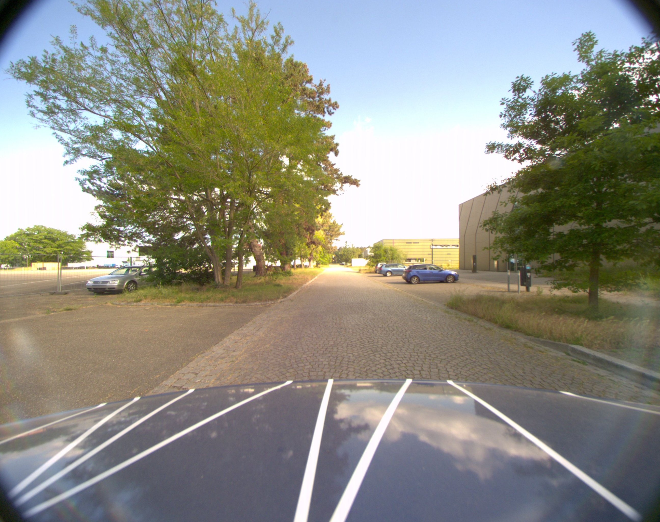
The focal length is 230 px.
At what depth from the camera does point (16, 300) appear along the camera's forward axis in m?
10.7

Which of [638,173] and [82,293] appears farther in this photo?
[82,293]

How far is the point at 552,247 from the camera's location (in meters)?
6.16

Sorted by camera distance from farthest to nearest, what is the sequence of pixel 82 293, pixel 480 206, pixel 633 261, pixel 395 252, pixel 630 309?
pixel 395 252 → pixel 480 206 → pixel 82 293 → pixel 630 309 → pixel 633 261

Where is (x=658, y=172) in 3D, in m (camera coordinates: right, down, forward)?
(6.87, -1.91, 4.87)

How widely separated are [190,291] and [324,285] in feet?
28.8

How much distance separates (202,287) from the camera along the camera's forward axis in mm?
12206

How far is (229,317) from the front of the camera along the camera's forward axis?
286 inches

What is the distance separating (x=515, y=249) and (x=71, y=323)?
1266 centimetres

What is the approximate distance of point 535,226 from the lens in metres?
5.89

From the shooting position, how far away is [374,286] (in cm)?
1661

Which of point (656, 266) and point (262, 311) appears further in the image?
point (262, 311)

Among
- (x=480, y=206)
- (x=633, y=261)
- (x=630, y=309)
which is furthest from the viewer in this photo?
(x=480, y=206)

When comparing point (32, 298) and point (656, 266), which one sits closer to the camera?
point (656, 266)

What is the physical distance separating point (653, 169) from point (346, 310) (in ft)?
26.3

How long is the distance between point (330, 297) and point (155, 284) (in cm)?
950

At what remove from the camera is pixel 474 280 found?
1891 centimetres

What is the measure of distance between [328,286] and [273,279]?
3.90 meters

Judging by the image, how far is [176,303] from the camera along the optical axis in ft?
28.9

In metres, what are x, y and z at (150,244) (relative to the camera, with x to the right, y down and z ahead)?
(-13.27, -1.39, 17.02)

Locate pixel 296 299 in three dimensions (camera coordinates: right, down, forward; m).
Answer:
(-1.67, 1.75, 11.23)

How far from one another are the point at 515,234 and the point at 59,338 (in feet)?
40.0

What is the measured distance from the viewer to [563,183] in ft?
18.3
